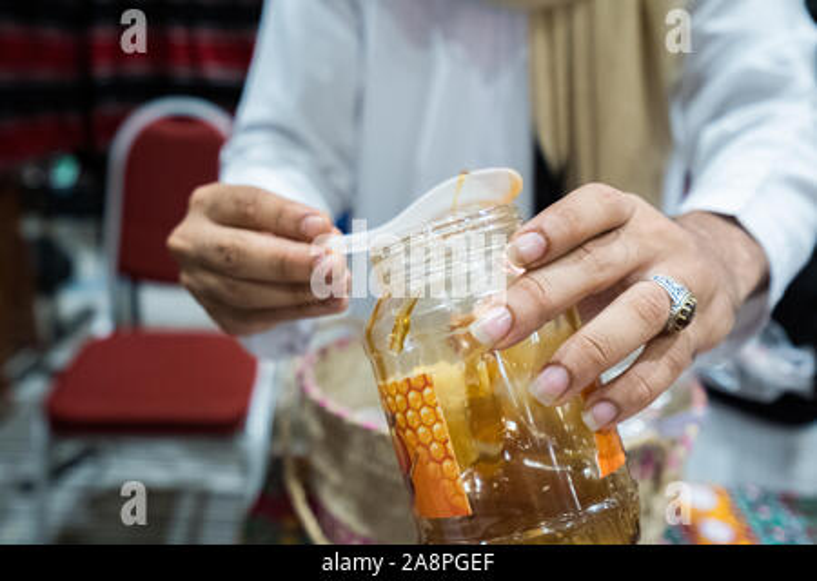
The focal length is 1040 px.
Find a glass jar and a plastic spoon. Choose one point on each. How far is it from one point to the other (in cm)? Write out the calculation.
Glass jar: pixel (485, 402), depth ≈ 41.8 cm
Plastic spoon: pixel (440, 206), depth ≈ 43.4 cm
Gap in the image plane ≈ 8.2 cm
Depth gap = 43.4 - 41.8 = 1.6 cm
Straight-line distance = √(gap in the image plane² + depth gap²) = √(8.2² + 1.6²) = 8.4 cm
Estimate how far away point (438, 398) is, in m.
0.411
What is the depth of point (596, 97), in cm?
50.4
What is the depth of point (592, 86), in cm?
50.6
